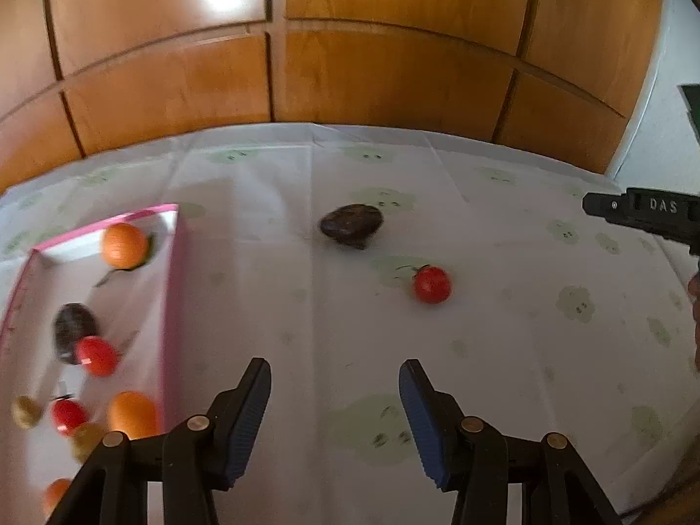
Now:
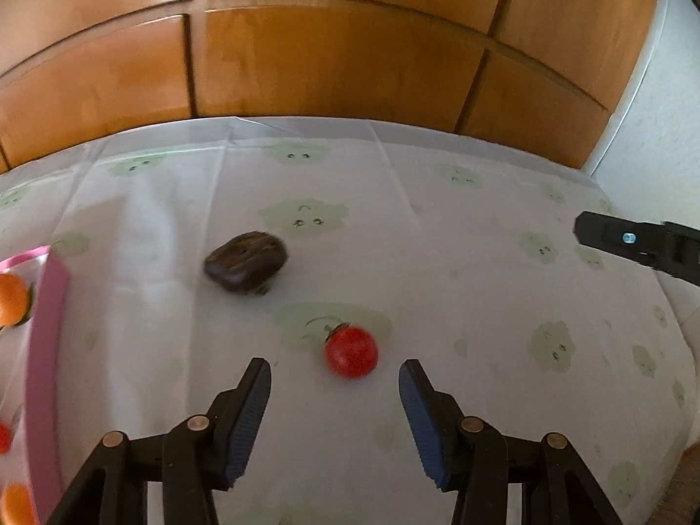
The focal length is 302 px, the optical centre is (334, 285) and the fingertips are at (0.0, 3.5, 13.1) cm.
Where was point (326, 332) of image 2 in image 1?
[413, 272]
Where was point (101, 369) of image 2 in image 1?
[230, 298]
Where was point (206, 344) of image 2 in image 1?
[324, 279]
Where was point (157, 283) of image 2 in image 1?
[278, 238]
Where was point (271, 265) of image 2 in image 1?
[373, 224]
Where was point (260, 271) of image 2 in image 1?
[365, 228]
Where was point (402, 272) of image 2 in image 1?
[460, 240]
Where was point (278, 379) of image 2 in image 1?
[380, 305]
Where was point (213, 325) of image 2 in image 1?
[327, 267]
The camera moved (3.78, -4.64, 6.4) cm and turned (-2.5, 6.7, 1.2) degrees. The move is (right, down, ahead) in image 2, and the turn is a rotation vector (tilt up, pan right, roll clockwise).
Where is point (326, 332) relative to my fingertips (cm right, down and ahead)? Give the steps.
In image 1: (413, 272)
Lens distortion: small
Without the rotation = (413, 272) rotated by (2.5, -6.7, -1.2) degrees = (376, 258)
Parallax in y = 258 - 332 = -74 px
Pixels from centre = 258 - 285 = -27 px
Depth = (focal length * move down - pixels from centre * move ahead) / parallax = (302 * (-4.64) - (-27) * 6.4) / (-74) = (-1401.28 - (-172.8)) / (-74) = -1228.48 / (-74) = 16.6 cm
Right of the camera = (x - centre x) * depth / focal length = (326 - 334) * 16.6 / 302 = -0.4 cm
Down from the camera = (y - centre y) * depth / focal length = (332 - 285) * 16.6 / 302 = 2.6 cm
Offset = (right, down, depth) - fingertips = (-0.4, 2.6, 16.6) - (0.0, 3.5, 13.1) = (-0.4, -0.9, 3.5) cm
If I closed now, would that point be between the fingertips? no
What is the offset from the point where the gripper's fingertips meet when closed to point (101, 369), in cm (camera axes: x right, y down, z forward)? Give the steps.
In image 1: (230, 298)
Lens distortion: too large to triangulate
Depth by eye ~ 13.2 cm
Right of the camera ~ -13.5 cm
Down from the camera ~ 4.9 cm
Offset = (right, down, depth) - fingertips = (-13.5, 4.9, 13.2) - (0.0, 3.5, 13.1) = (-13.5, 1.4, 0.1) cm
If I closed now, would that point be between the fingertips? no
